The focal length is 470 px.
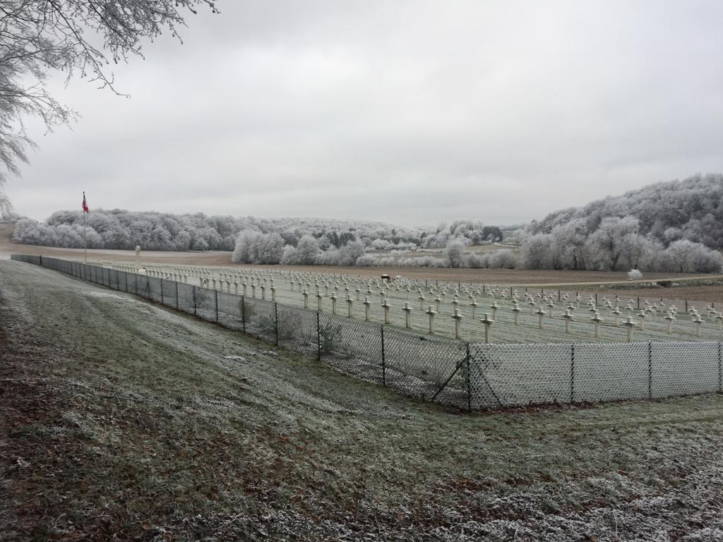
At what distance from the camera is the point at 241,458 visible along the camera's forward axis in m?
5.29

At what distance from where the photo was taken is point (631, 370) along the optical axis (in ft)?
34.6

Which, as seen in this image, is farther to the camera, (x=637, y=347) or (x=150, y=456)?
(x=637, y=347)

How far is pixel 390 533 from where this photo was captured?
13.8ft

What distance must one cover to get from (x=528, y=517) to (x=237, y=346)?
9.39 meters

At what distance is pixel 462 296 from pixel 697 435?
26838 mm

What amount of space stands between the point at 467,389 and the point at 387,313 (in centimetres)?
1207

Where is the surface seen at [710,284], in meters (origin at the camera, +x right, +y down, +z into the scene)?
(30.87, 1.15, 41.25)

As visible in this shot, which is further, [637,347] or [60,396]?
[637,347]

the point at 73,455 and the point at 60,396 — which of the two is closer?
the point at 73,455

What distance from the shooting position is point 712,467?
240 inches

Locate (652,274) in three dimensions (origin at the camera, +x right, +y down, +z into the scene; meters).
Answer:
(33.88, 0.45, 54.28)

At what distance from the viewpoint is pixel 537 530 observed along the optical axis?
4391 mm

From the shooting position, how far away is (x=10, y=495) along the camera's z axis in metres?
3.90

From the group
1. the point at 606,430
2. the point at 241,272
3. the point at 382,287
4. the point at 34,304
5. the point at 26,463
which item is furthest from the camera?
the point at 241,272

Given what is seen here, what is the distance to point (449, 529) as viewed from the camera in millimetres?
4324

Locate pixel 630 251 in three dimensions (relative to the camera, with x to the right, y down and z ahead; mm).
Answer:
(35540, -2562, 61562)

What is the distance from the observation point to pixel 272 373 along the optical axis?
391 inches

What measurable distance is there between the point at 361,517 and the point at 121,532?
2.05m

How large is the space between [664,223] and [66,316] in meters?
86.5

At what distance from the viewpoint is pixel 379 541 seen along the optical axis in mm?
4070

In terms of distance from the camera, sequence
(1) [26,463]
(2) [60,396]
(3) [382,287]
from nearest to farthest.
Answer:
(1) [26,463]
(2) [60,396]
(3) [382,287]

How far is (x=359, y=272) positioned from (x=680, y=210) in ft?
180
